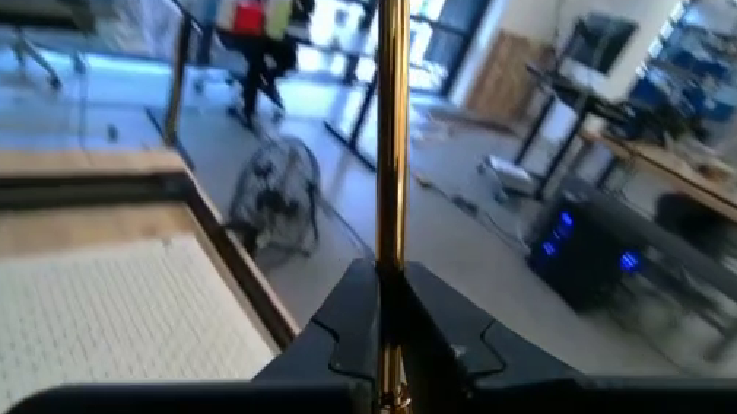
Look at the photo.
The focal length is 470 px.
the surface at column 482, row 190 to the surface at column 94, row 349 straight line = 357 cm
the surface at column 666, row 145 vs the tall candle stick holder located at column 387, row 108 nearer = the tall candle stick holder located at column 387, row 108
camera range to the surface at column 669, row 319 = 289 cm
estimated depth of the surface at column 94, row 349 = 34 cm
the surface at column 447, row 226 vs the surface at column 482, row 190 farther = the surface at column 482, row 190
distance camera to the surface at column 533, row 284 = 277 cm
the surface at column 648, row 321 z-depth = 284 cm
